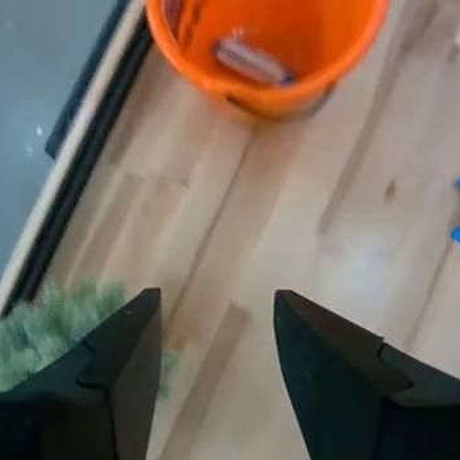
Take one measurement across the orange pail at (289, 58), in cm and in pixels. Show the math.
True span ≈ 13.0 cm
Opposite edges: (168, 58), (360, 58)
Apparent span = 360 - 168 = 192 px
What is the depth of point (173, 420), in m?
0.407
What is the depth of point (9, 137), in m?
1.346
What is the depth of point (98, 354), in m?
0.070
